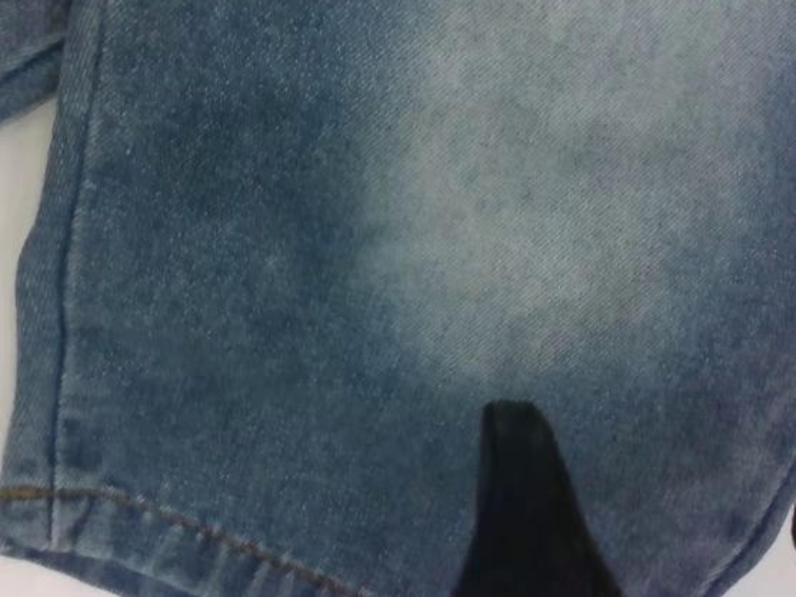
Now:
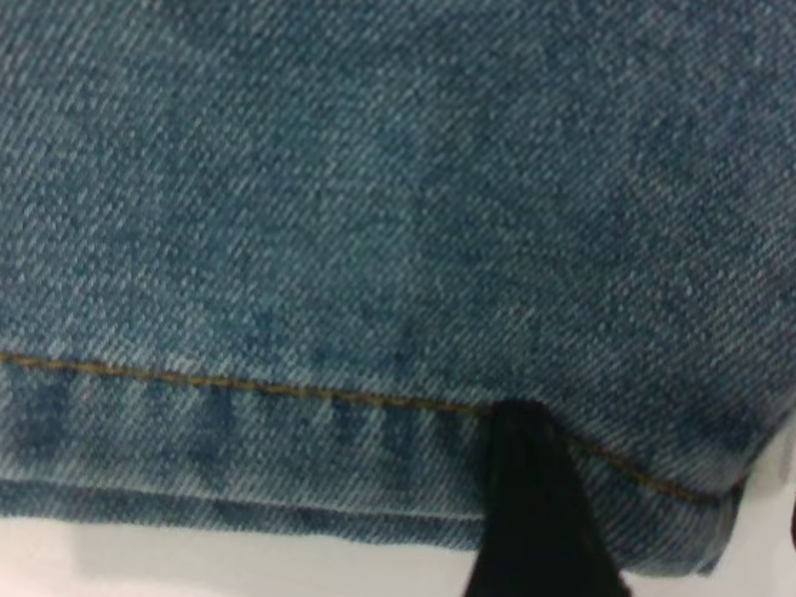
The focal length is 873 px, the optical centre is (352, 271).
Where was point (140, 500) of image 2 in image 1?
out of view
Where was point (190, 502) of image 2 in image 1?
out of view
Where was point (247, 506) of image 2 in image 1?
out of view
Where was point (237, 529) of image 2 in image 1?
out of view
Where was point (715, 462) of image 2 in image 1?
out of view
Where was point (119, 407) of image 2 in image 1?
out of view
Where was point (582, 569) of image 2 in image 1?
on the gripper
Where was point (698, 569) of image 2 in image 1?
out of view
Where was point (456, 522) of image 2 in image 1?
out of view
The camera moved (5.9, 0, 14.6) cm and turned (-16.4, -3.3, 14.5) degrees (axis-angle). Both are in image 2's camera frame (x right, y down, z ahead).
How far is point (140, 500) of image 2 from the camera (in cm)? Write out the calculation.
Match in image 1: out of view, so can't triangulate
Depth by eye: about 12.2 cm
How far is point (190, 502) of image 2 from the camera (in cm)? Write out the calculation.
Match in image 1: out of view, so can't triangulate
Depth by eye: about 12.2 cm
